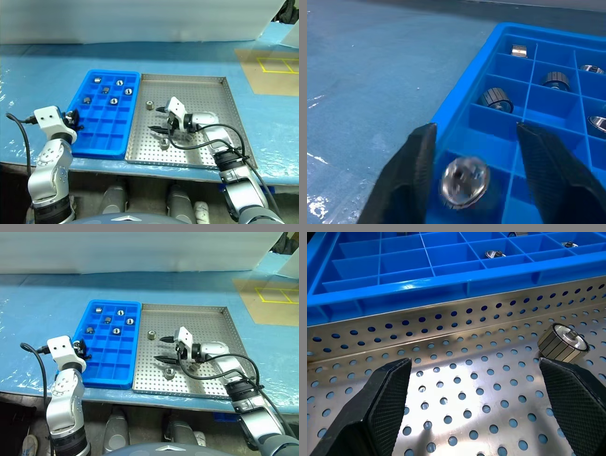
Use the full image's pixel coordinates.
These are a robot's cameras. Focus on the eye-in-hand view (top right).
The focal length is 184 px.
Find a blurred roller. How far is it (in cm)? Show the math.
Pixel: (464, 181)
Edges: (463, 208), (466, 157)
Span in the image = √((466 − 463)² + (208 − 157)²) = 51 px
Physical span ≈ 3.2 cm
Distance = focal length × physical span / span in the image = 184 × 3.2 / 51 = 11.5 cm
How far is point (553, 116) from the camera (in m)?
0.207
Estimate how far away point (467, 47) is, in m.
0.350
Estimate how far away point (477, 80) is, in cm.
18.0
